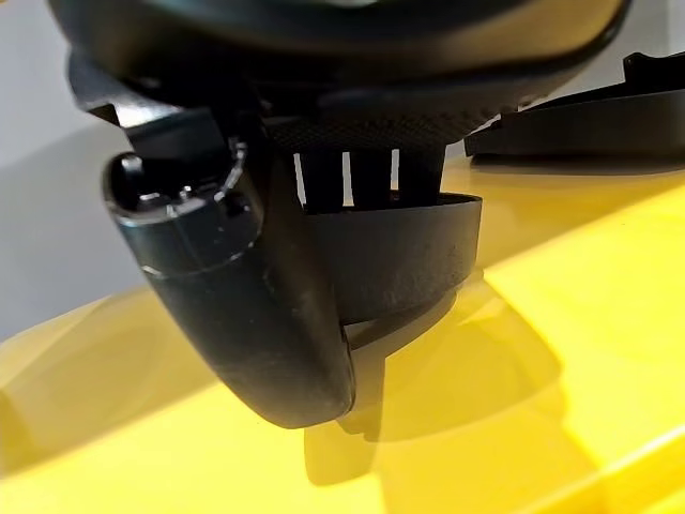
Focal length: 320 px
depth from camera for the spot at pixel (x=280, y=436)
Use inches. About 3.5 in
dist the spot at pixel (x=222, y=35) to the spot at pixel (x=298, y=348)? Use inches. About 2.1 in
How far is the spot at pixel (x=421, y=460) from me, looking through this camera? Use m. About 0.071 m
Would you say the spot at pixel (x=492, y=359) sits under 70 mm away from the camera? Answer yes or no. No
